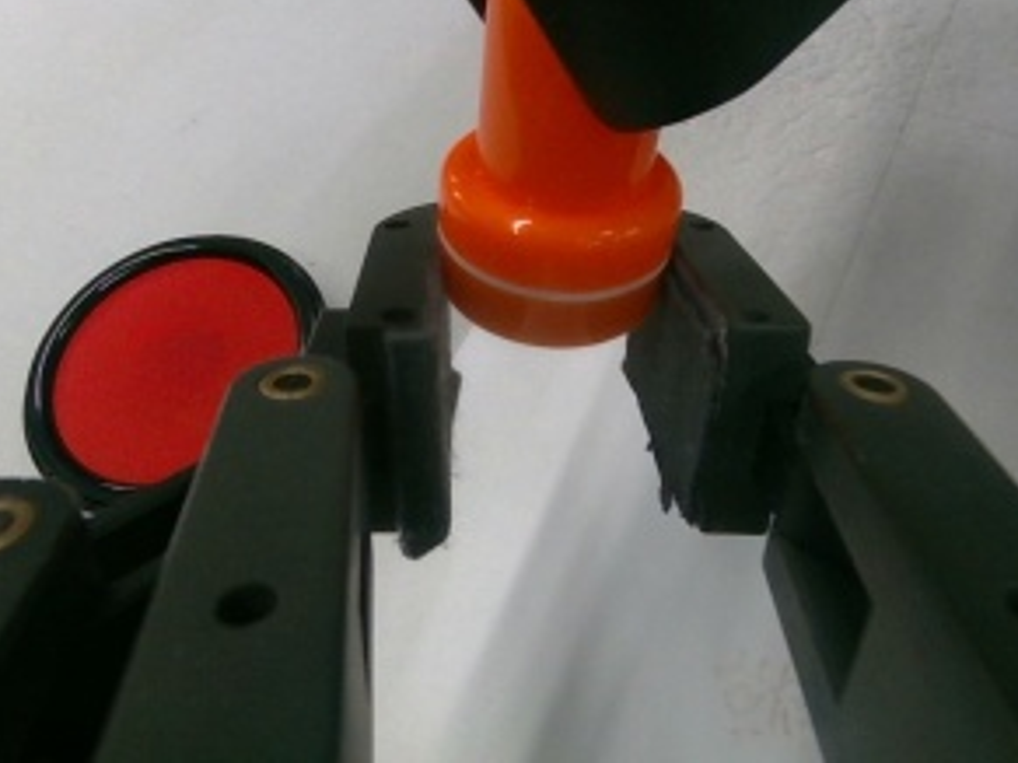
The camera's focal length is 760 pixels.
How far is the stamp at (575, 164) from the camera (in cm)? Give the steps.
Actual size ≈ 2.6 cm
Edges: (463, 138), (681, 189)
Apparent size = sqrt((681 - 463)^2 + (189 - 138)^2) = 224 px
Distance = focal length * actual size / apparent size = 760 * 2.6 / 224 = 8.8 cm
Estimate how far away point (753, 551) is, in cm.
14.5
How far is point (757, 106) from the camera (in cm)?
20.1
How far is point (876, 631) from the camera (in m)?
0.059
